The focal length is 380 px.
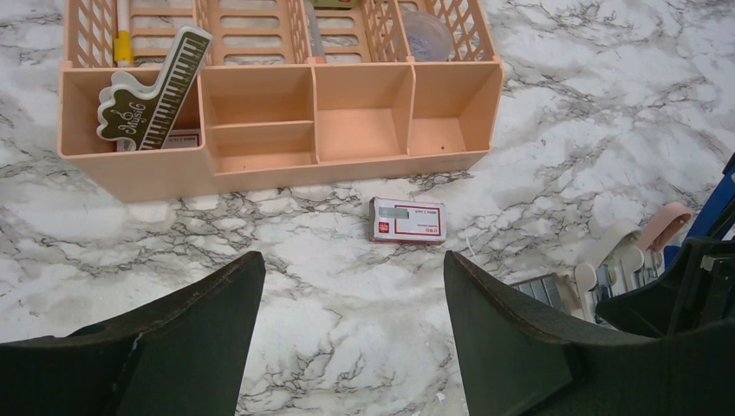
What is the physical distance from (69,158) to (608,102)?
0.539 metres

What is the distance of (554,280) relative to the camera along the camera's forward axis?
36.8 centimetres

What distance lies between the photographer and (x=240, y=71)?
0.878 ft

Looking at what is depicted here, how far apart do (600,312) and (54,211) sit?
475 millimetres

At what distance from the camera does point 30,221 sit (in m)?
0.288

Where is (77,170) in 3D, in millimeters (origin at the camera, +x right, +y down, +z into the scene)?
(-242, -35, 306)

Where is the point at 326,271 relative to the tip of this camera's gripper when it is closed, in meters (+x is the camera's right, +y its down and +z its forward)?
(-0.032, 0.032, 0.177)

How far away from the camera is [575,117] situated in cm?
44.0

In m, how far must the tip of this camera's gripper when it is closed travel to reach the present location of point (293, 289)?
0.182

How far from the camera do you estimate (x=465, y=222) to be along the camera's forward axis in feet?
1.208

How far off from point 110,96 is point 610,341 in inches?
11.51

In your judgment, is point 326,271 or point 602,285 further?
point 602,285

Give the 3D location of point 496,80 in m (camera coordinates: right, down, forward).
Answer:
(0.109, -0.116, 0.326)

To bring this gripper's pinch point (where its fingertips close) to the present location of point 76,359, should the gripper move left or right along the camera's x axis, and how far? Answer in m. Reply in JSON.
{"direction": "left", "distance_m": 0.035}

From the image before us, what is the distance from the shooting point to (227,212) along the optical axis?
1.057 feet

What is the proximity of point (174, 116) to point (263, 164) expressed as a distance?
0.081m

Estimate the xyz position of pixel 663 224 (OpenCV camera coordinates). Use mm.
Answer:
(278, 12, 352)

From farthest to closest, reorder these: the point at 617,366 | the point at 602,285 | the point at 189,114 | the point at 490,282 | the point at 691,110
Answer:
the point at 691,110 → the point at 602,285 → the point at 189,114 → the point at 490,282 → the point at 617,366

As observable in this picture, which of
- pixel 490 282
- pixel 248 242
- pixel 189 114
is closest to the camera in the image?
pixel 490 282

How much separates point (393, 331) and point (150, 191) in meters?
0.229

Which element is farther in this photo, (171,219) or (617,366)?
(171,219)

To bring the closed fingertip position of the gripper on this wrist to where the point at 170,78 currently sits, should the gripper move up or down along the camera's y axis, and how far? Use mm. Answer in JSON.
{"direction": "up", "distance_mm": 108}

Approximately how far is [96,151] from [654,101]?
0.607 meters

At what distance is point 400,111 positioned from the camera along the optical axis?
0.332 metres

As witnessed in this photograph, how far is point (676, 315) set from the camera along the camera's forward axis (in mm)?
267

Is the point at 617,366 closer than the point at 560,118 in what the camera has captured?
Yes

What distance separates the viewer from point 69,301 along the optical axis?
27.9cm
